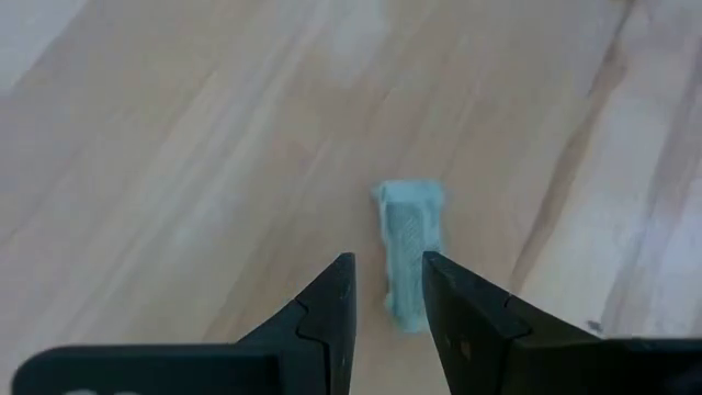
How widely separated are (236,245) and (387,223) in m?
0.05

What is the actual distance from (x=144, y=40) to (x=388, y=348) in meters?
0.14

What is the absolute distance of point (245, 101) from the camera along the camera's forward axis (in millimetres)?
128

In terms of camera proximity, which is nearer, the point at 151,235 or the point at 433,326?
the point at 433,326

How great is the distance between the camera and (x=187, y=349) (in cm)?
3.5

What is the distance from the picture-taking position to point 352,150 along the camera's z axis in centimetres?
13.5

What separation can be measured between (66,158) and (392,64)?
0.12 m

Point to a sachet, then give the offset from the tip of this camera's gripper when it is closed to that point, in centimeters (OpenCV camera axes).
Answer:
(411, 235), offset (1.1, -0.7, 2.1)

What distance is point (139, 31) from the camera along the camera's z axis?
0.403 ft

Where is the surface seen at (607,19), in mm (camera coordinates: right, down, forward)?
(124, -89, 172)

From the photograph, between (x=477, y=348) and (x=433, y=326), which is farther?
(x=433, y=326)

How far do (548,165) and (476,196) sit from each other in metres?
0.04

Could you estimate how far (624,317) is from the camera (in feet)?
0.50

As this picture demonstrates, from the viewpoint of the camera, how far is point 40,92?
114 millimetres

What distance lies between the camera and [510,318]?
65 millimetres

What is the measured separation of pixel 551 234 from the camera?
15.0cm

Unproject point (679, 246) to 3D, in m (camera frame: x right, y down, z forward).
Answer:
(0.152, 0.021, 0.164)

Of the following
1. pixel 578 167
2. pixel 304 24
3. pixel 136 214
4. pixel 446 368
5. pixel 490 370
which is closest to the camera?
pixel 490 370
